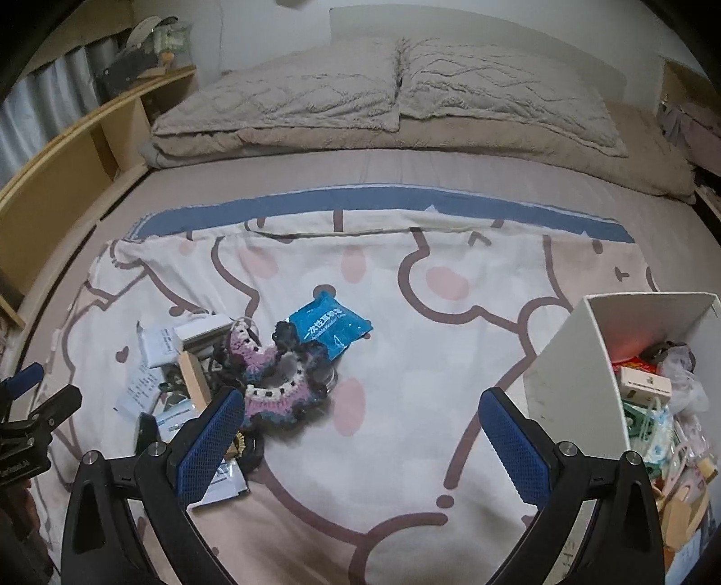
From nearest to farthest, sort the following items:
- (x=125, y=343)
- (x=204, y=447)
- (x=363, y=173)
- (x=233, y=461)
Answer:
(x=204, y=447)
(x=233, y=461)
(x=125, y=343)
(x=363, y=173)

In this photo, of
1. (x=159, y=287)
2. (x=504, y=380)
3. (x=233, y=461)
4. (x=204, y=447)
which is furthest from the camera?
(x=159, y=287)

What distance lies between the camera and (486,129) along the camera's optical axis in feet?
1.63

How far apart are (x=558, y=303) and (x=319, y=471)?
294 millimetres

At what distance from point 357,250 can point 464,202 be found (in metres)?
0.20

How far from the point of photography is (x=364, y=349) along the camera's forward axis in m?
0.25

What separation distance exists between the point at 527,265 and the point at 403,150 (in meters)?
0.42

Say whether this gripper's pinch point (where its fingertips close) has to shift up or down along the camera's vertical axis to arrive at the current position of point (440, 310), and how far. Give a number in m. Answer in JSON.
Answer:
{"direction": "up", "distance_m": 0.036}

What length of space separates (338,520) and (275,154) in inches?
27.89

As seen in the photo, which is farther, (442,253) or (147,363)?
(442,253)

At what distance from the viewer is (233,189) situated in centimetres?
48.0

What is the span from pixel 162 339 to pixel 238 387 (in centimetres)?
9.5

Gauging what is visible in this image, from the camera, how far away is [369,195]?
1.294 feet

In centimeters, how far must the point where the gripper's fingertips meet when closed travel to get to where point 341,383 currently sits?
10.6

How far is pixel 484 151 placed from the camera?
521 mm

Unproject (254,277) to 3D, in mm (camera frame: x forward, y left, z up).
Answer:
(308, 126, 38)

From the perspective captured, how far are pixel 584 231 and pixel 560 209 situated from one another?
0.235 ft

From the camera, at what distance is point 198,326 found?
0.23 meters

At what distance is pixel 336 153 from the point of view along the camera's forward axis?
0.55 m

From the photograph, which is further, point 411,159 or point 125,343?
point 411,159

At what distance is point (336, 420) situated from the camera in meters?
0.21

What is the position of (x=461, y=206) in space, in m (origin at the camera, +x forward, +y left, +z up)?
(0.367, -0.144, 0.150)

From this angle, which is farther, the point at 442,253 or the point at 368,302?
the point at 442,253

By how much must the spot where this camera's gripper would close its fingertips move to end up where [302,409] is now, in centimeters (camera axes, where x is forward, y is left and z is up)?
(7.0, 4.7, -4.0)

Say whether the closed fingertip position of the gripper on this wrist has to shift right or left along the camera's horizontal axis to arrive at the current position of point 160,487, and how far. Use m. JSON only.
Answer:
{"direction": "left", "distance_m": 0.053}

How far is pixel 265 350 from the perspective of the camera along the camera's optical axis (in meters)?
0.24

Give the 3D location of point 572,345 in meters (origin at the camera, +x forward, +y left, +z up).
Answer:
(0.142, -0.137, -0.023)
